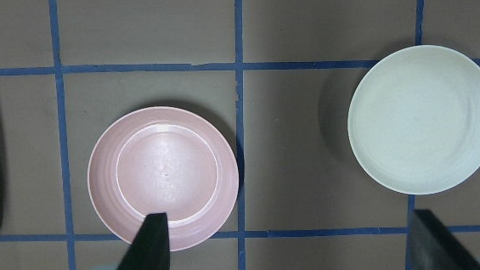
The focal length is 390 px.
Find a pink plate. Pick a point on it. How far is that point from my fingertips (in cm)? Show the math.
Where the fingertips would meet: at (286, 220), depth ≈ 16.0 cm
Pink plate: at (161, 160), depth ≈ 54.7 cm
Forward = object depth - fingertip depth = 54.7 - 16.0 = 38.7 cm
Right of the fingertips ≈ -14.2 cm
Down from the fingertips ≈ 5.5 cm
Straight-line distance = sqrt(forward^2 + right^2 + down^2) = sqrt(38.7^2 + (-14.2)^2 + 5.5^2) = 41.6 cm
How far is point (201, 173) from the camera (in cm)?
55.1
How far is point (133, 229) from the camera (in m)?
0.548
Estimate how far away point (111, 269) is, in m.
0.569
